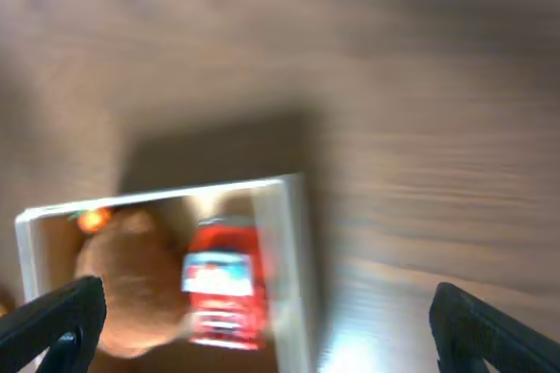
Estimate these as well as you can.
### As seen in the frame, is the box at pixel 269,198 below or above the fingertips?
The box at pixel 269,198 appears above the fingertips in the frame.

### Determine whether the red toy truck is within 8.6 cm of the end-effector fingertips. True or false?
false

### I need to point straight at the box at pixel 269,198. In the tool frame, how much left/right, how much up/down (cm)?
It's 0.5 cm right and 6.4 cm down in the gripper's frame.

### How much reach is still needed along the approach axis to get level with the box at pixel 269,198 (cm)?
Looks like 19.2 cm.

